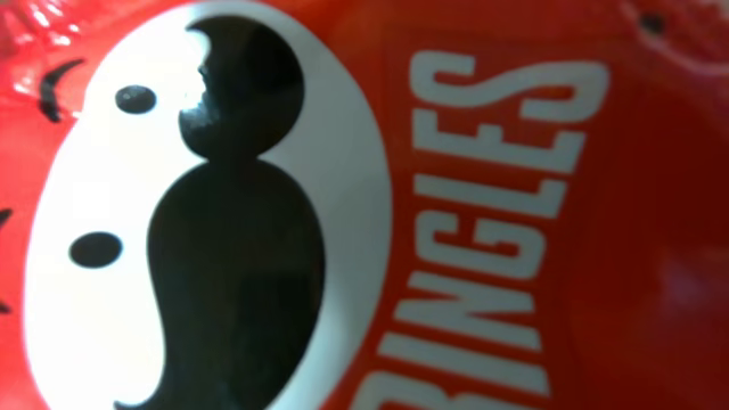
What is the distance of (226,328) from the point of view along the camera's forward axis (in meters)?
0.088
